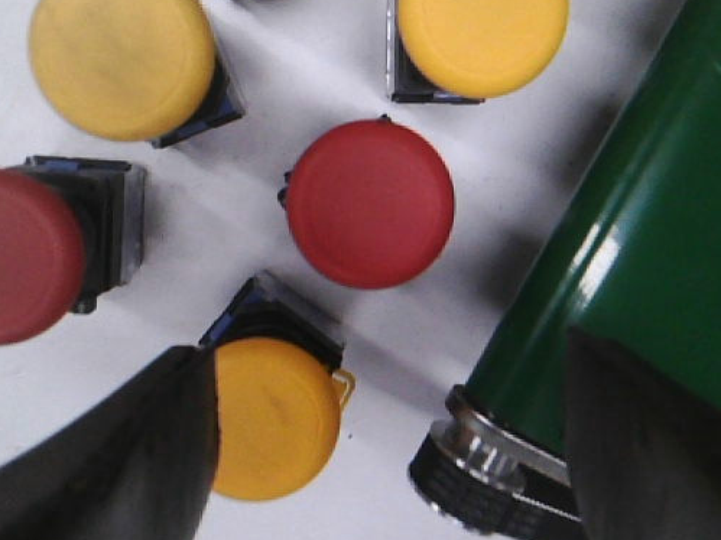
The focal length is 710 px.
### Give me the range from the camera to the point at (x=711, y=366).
roughly 0.176 metres

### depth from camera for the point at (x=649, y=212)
roughly 0.168 metres

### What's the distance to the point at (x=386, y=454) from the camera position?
roughly 0.250 metres

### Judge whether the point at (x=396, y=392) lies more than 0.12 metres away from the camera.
yes

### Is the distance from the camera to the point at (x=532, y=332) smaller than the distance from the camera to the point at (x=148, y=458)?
no

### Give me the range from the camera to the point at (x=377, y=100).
roughly 0.227 metres

